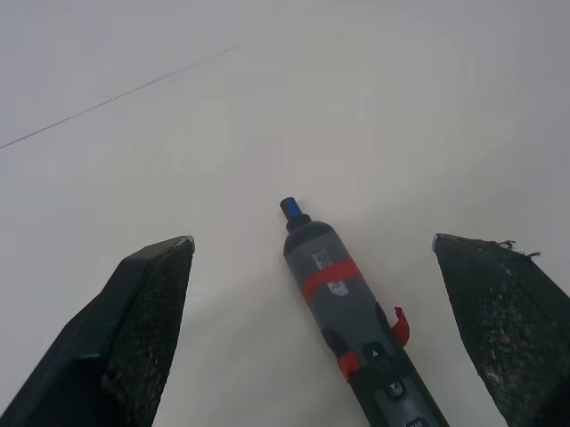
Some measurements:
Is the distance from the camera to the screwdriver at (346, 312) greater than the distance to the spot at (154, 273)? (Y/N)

Y

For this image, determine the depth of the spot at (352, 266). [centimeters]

18.5 cm

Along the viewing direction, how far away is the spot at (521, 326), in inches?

2.6 in

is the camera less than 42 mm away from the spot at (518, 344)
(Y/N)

N

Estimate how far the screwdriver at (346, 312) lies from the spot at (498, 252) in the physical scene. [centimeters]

10.2 cm

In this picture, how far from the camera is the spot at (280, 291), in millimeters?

203 mm

